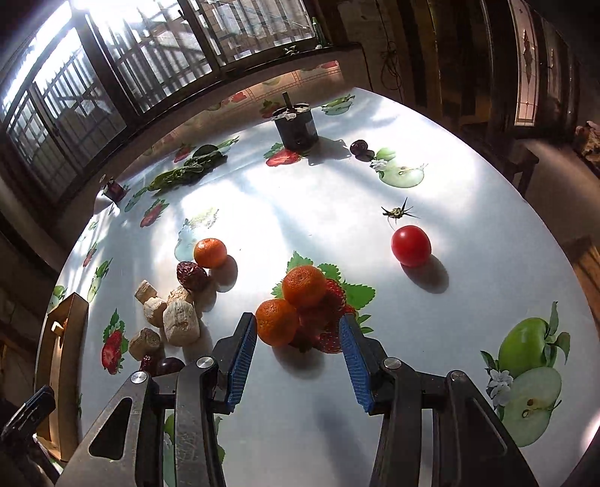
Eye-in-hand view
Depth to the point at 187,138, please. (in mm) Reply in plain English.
That's 532 mm.

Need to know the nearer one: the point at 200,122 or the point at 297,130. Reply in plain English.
Should be the point at 297,130.

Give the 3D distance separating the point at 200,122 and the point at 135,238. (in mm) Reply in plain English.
Just about 381 mm.

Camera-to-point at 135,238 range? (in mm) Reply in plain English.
333 mm.

